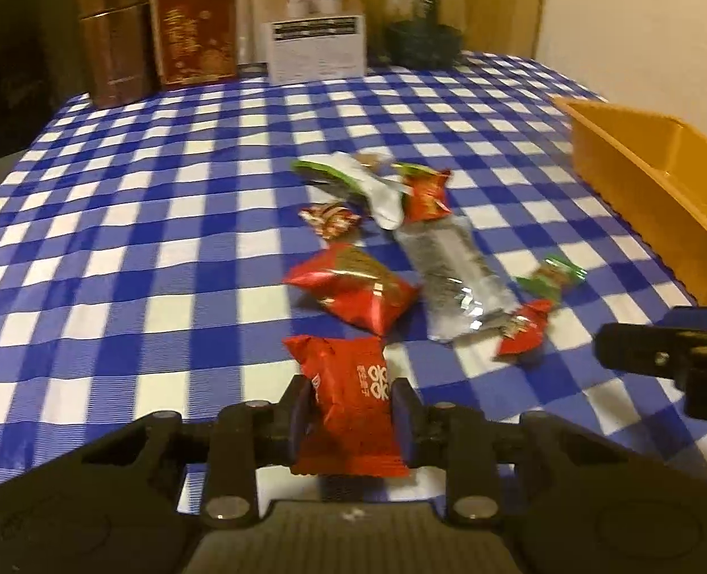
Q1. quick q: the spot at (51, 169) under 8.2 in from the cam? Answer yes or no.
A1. no

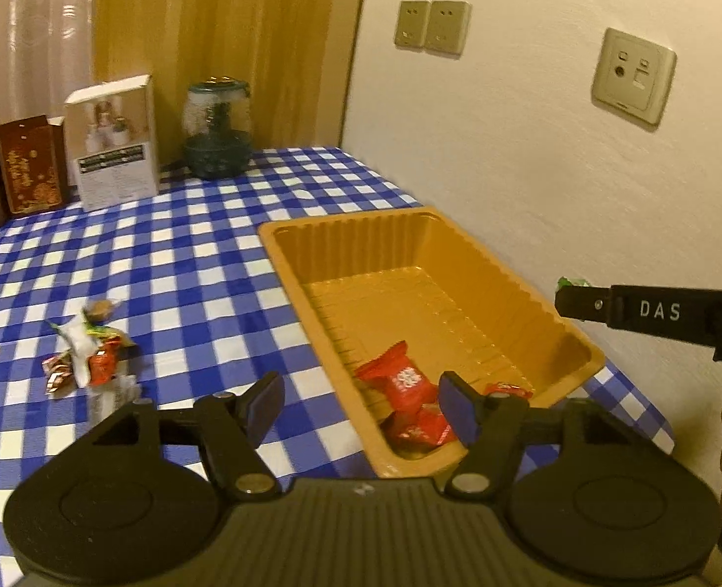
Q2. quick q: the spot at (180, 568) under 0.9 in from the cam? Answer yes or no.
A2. no

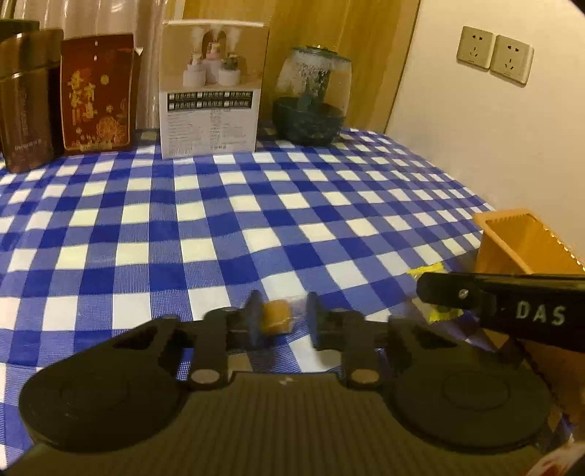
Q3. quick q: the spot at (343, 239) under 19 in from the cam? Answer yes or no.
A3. yes

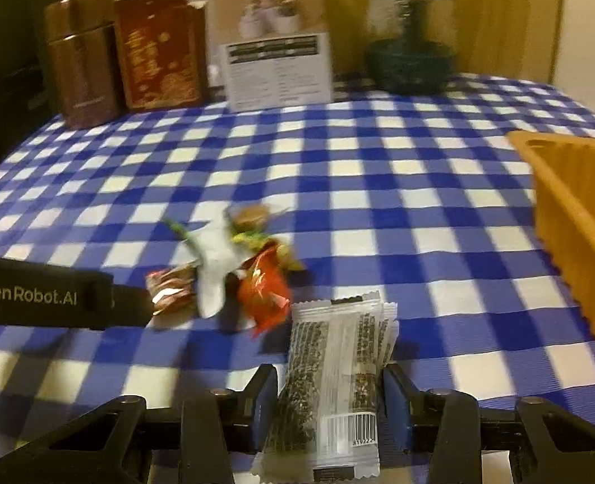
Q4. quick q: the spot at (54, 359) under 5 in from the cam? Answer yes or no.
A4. no

